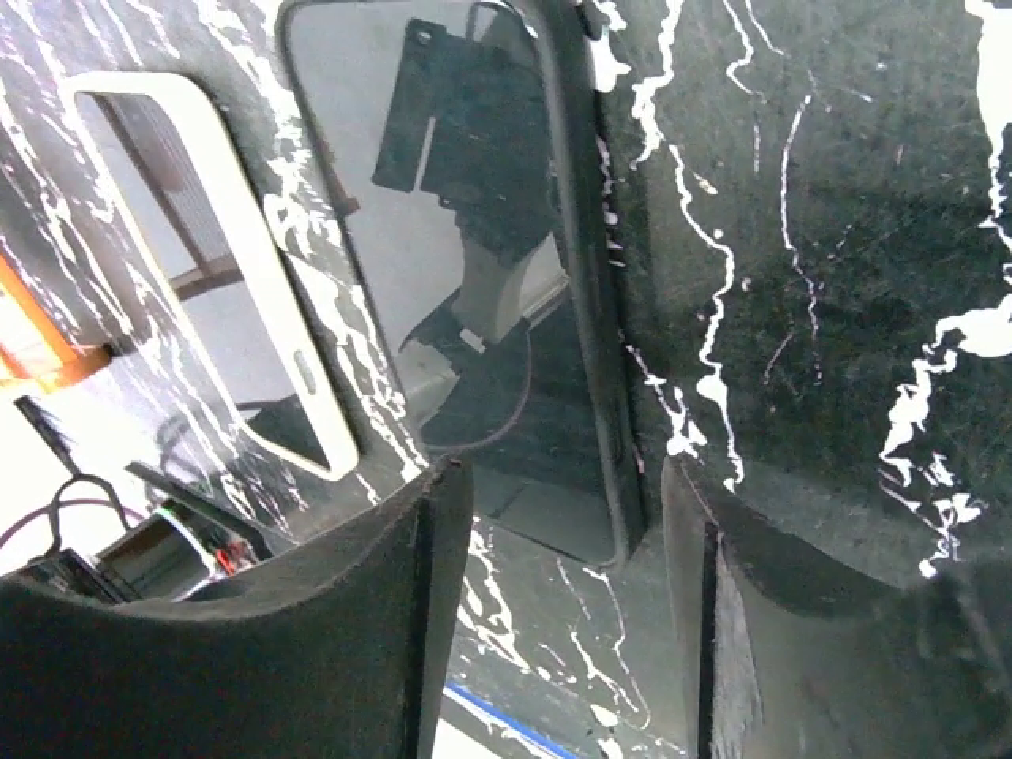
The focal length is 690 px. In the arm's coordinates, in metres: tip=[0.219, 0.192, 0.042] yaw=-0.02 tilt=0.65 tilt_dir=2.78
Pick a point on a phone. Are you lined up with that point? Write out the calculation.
Phone: pixel (155, 138)
Going straight down, the gripper lands at: (625, 409)
Offset right in the image ~ -0.160 m
Offset up in the image ~ 0.038 m
Image right, in the arm's axes = (cos(yaw), sin(yaw)) = (cos(-0.02), sin(-0.02)) = (1.000, -0.020)
Image up, in the arm's axes = (-sin(yaw), cos(yaw)) = (0.020, 1.000)
Move = offset right * image right + offset up * image up = -0.160 * (1.000, -0.020) + 0.038 * (0.020, 1.000) = (-0.159, 0.041) m
New position = tip + move = (0.219, 0.192) + (-0.159, 0.041) = (0.060, 0.233) m
Distance to move = sqrt((-0.159)**2 + 0.041**2) = 0.164 m
Lined up (within 0.02 m)? 0.164 >= 0.02, so no
